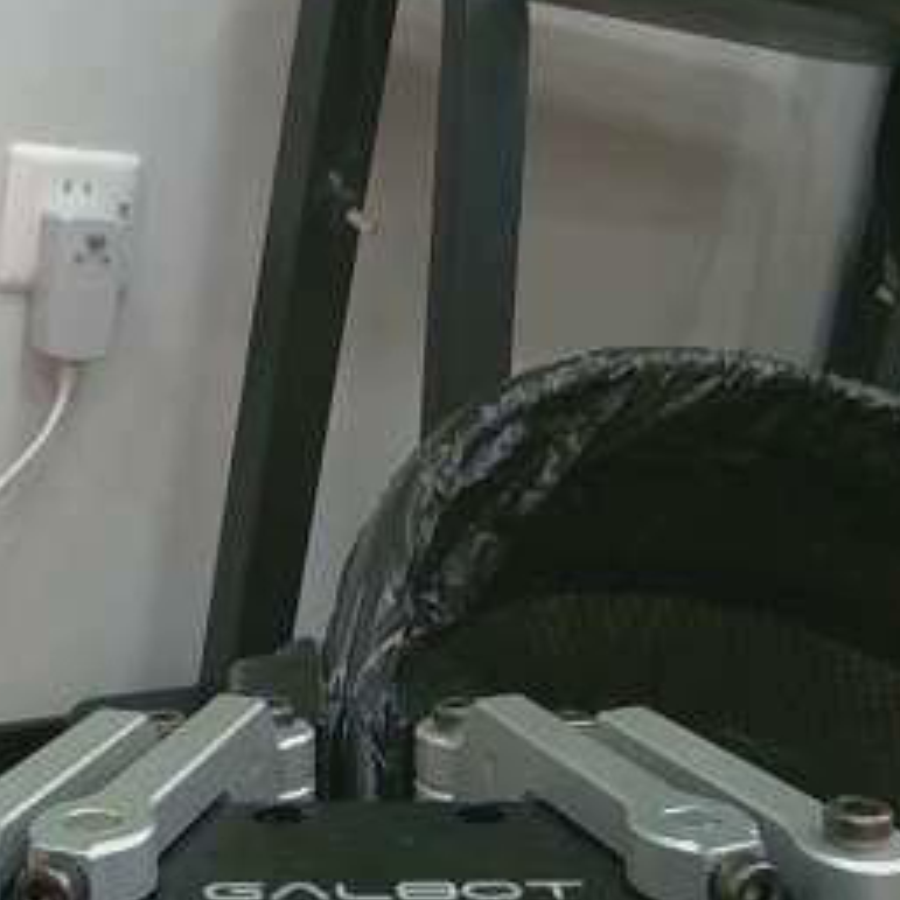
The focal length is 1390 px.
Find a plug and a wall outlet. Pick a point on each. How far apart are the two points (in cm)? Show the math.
Plug: at (82, 250), depth ~ 79.2 cm
Wall outlet: at (50, 180), depth ~ 80.3 cm
Gap in the image plane ~ 4.6 cm
Depth gap = 80.3 - 79.2 = 1.1 cm
Distance = sqrt(gap in the image plane**2 + depth gap**2) = sqrt(4.6**2 + 1.1**2) = 4.7 cm
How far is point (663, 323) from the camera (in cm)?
111.3
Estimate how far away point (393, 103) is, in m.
0.92
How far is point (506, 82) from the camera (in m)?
0.65
